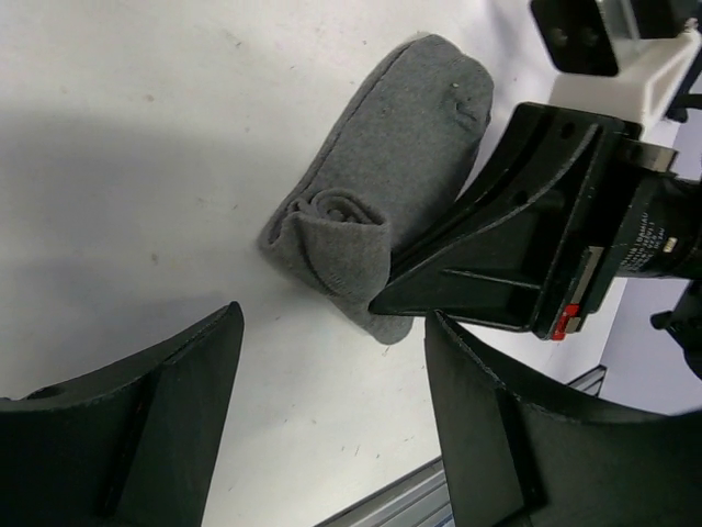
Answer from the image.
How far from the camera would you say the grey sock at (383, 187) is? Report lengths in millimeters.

That's 207 millimeters.

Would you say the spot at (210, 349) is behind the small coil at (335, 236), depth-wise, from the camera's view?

No.

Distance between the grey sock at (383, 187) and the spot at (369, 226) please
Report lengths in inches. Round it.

~2 inches

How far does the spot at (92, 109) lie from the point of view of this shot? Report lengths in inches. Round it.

Depth: 5 inches.

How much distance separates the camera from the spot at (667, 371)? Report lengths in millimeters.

The camera is 628 millimeters from the spot at (667, 371).

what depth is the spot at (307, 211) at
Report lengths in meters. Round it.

Roughly 0.17 meters from the viewpoint.

